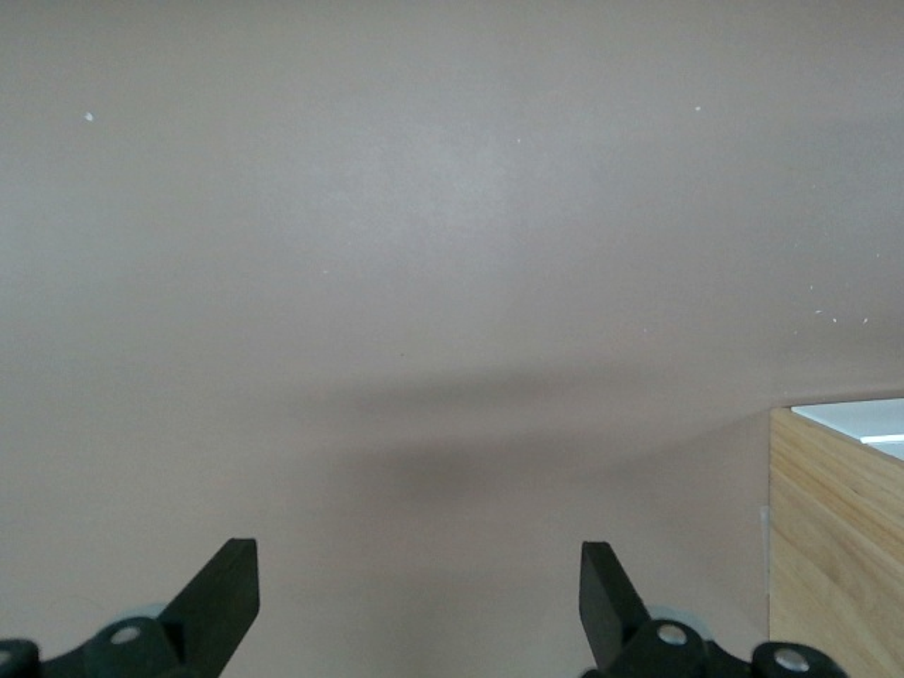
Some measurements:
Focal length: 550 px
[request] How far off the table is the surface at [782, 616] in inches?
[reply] It's 0.9 inches up.
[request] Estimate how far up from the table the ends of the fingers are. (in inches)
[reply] The drop is 14.6 inches.
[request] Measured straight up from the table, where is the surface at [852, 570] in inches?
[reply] Its height is 4.5 inches.
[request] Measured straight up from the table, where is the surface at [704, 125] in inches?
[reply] Its height is 0.0 inches.
